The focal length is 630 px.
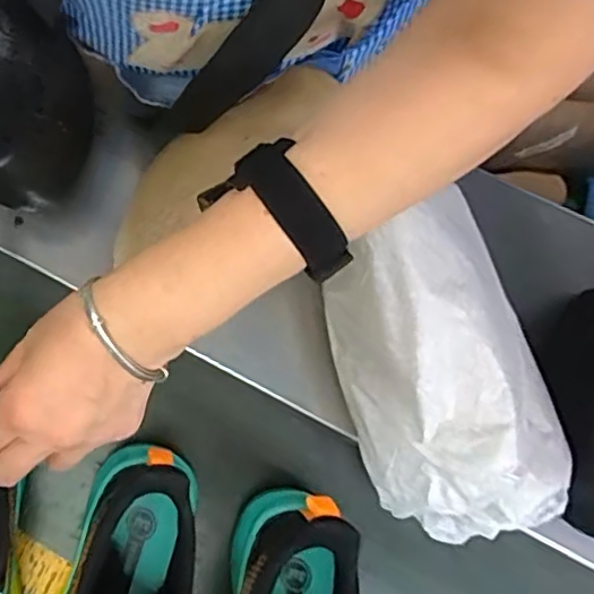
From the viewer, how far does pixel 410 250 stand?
1.262ft

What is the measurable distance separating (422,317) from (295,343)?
5.20 inches

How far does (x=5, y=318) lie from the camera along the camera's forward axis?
446 mm

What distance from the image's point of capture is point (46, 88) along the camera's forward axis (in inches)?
13.76

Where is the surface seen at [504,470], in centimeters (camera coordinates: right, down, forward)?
(10.4, 8.8, 41.1)

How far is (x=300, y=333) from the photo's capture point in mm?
498

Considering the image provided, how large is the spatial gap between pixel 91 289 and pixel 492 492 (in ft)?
0.834

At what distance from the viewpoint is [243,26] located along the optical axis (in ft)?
1.015

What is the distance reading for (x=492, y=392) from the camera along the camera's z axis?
0.402 metres

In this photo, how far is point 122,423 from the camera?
1.078ft

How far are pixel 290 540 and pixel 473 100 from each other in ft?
0.880

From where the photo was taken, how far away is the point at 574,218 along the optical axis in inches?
21.18

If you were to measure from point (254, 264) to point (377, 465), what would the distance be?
18.6 centimetres

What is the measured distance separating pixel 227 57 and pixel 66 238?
0.706 ft

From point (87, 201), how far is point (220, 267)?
22.9 centimetres

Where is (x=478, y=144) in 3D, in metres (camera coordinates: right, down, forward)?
(0.071, -0.067, 0.287)

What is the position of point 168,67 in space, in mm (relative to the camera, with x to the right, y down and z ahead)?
(-83, -151, 386)

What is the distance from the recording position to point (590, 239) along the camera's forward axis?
52.8 cm
